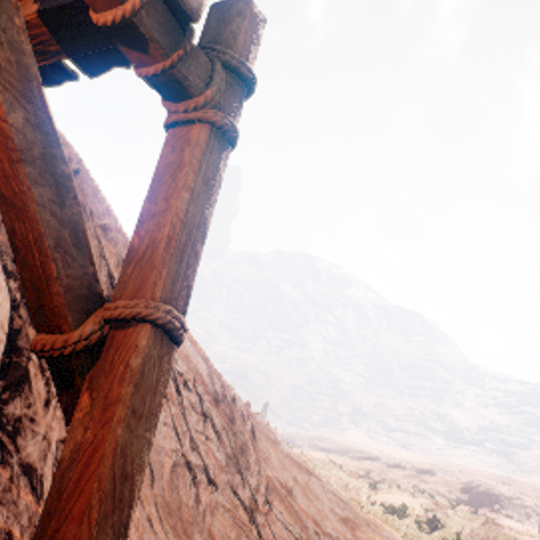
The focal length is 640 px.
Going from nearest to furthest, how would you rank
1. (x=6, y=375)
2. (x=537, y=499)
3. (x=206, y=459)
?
(x=6, y=375)
(x=206, y=459)
(x=537, y=499)

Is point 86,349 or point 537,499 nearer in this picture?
point 86,349

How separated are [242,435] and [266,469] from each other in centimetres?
43

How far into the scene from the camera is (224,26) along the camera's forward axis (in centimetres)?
286

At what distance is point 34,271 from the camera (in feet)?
7.62

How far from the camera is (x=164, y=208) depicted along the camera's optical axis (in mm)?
2560

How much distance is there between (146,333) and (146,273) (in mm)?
232

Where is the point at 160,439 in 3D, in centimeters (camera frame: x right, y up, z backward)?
(-95, -143, -596)

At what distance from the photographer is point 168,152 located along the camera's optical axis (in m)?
2.69

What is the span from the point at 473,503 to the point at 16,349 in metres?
52.3

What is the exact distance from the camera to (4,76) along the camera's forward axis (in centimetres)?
210

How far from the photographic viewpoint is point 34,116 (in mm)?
2210

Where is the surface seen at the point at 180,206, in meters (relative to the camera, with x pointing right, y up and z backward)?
(-0.35, 0.27, -2.53)

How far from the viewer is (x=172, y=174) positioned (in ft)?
8.59

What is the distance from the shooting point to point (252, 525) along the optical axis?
6316 mm

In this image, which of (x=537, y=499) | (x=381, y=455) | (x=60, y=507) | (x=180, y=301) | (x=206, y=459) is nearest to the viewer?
(x=60, y=507)

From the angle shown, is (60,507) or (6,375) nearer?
(60,507)

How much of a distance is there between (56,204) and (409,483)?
54.1m

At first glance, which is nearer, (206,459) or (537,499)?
(206,459)

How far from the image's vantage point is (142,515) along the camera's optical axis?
529cm

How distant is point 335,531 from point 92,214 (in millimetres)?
4419

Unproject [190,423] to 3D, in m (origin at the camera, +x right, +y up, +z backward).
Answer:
(-0.75, -1.42, -6.51)

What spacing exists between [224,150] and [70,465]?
1.33 metres
